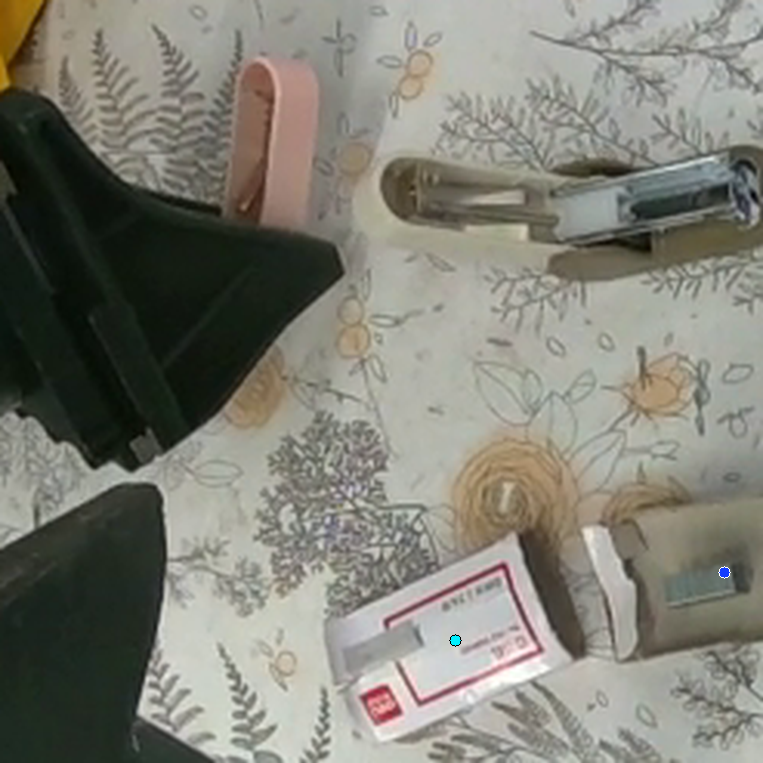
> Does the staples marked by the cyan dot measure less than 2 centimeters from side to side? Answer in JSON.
{"result": false}
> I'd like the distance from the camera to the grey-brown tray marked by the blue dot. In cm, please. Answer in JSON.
{"result_cm": 30.2}
